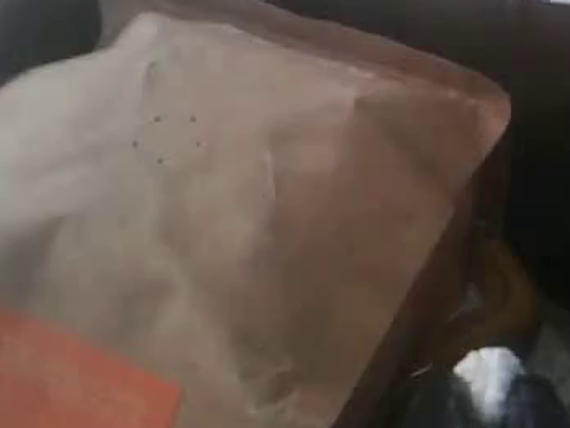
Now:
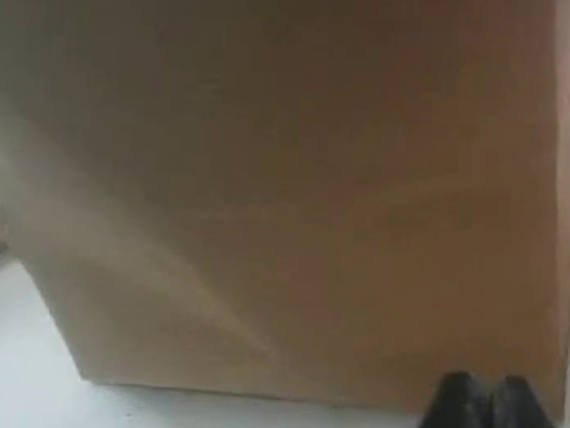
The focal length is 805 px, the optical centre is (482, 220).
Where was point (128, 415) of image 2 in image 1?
out of view
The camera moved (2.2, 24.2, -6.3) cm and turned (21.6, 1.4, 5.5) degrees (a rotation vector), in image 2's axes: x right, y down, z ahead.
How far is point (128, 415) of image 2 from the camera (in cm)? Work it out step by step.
Same point in image 1: out of view, so can't triangulate
Estimated depth: about 34.9 cm
